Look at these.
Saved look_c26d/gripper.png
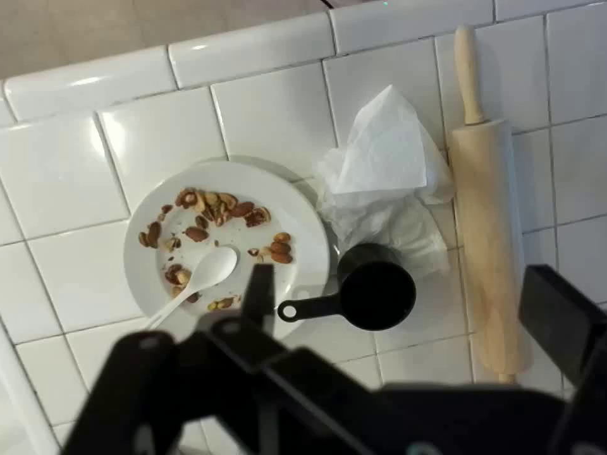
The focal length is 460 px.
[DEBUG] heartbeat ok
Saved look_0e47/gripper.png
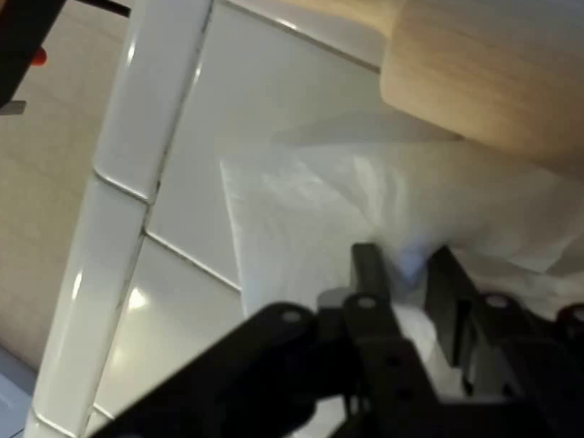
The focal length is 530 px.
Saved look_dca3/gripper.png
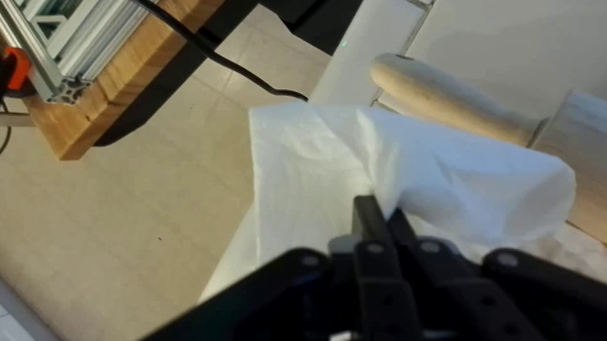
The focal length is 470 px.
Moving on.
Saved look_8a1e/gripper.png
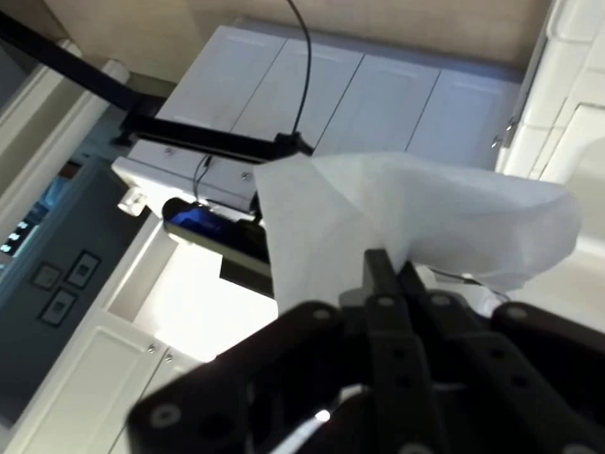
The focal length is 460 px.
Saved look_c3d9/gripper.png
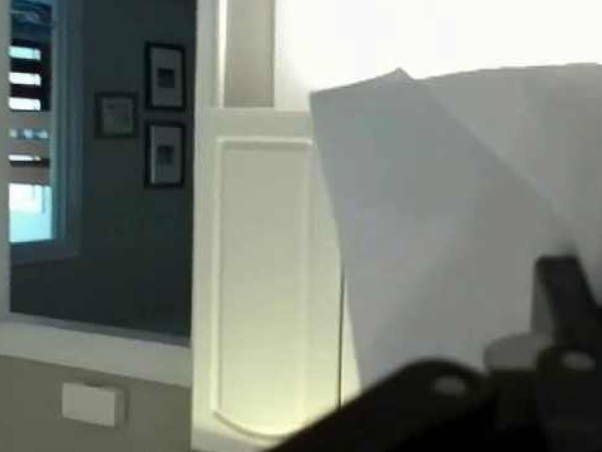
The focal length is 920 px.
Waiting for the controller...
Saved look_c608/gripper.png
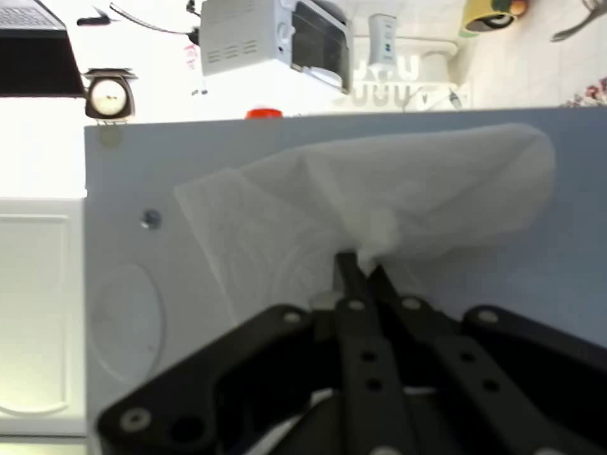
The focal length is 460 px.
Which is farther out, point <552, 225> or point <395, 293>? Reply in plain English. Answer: In this photo, of point <552, 225> and point <395, 293>, the more distant one is point <552, 225>.
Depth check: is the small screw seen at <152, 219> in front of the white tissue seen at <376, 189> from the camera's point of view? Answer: No.
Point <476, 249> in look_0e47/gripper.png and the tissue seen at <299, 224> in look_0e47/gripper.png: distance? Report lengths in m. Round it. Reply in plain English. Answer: The tissue seen at <299, 224> in look_0e47/gripper.png lies at a distance from point <476, 249> in look_0e47/gripper.png of about 0.06 m.
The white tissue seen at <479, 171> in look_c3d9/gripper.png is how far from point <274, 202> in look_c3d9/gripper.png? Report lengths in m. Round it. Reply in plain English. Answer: distance from point <274, 202> in look_c3d9/gripper.png to the white tissue seen at <479, 171> in look_c3d9/gripper.png is roughly 1.87 m
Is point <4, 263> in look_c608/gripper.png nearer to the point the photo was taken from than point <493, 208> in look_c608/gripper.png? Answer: No.
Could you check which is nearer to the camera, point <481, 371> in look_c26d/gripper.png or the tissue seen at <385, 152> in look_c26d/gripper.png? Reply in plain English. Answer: Of point <481, 371> in look_c26d/gripper.png and the tissue seen at <385, 152> in look_c26d/gripper.png, the shallower in depth is the tissue seen at <385, 152> in look_c26d/gripper.png.
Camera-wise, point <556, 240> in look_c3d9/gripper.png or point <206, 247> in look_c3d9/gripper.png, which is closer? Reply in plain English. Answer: Between point <556, 240> in look_c3d9/gripper.png and point <206, 247> in look_c3d9/gripper.png, the one more in the foreground is point <556, 240> in look_c3d9/gripper.png.
